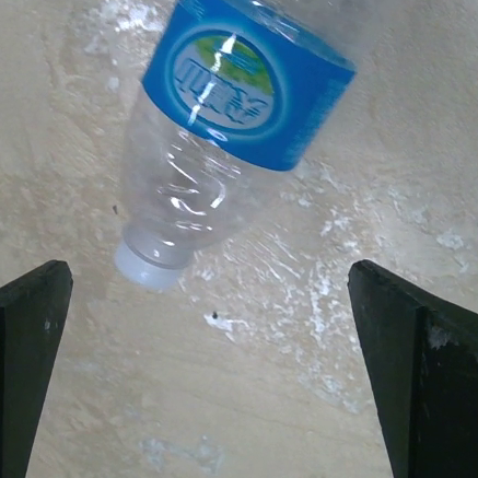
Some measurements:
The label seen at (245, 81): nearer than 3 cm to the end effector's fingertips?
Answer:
no
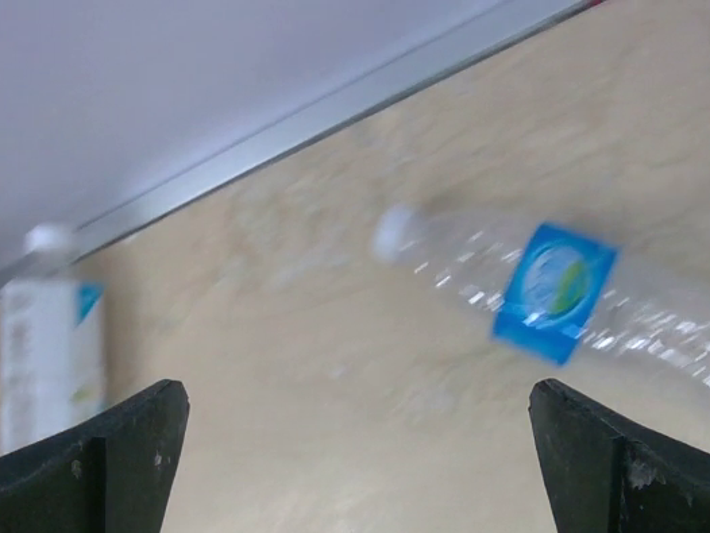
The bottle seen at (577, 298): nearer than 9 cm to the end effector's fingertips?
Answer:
no
